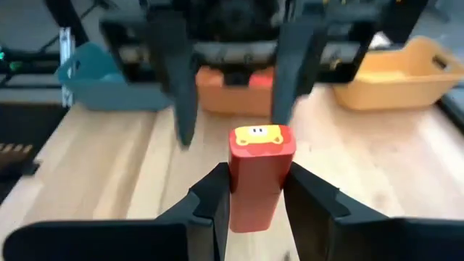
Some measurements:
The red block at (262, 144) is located 2.7 centimetres from the end effector's fingertips.
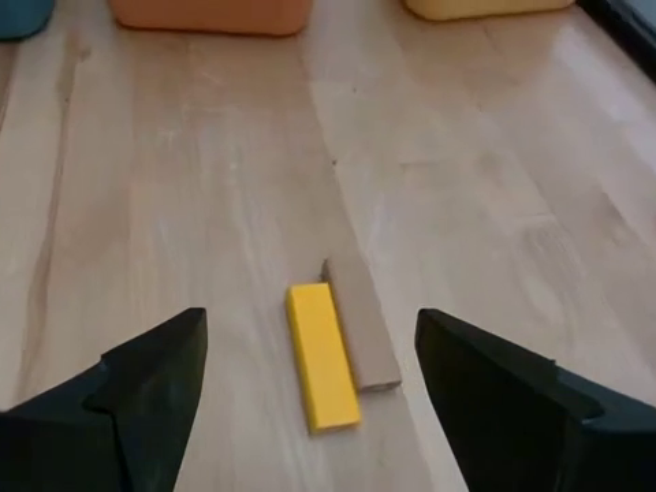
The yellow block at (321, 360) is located 12.0 centimetres from the end effector's fingertips.
